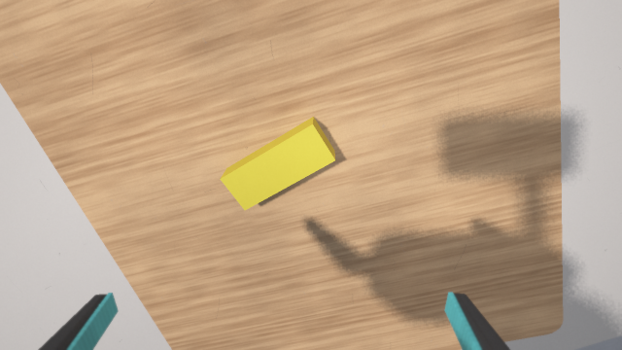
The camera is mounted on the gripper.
Operator: How far is the spot at pixel (307, 97) from the fingertips, broken down into sideways, up-down and forward-back? I need it in cm. Round it.
Robot: Right by 1 centimeter, then up by 4 centimeters, then forward by 13 centimeters.
Operator: Robot self-check: advance 20 centimeters in gripper direction; still short of the spot at pixel (574, 30)? Answer yes or no.
Robot: No.
Operator: how far do the fingers have to go forward to get to the block at (279, 164)
I need it in cm. Round it.
Robot: 11 centimeters.
Operator: how far to strafe and how far to raise or lower to aim at the spot at pixel (540, 93)
I need it in cm. Round it.
Robot: Right by 14 centimeters, then up by 4 centimeters.
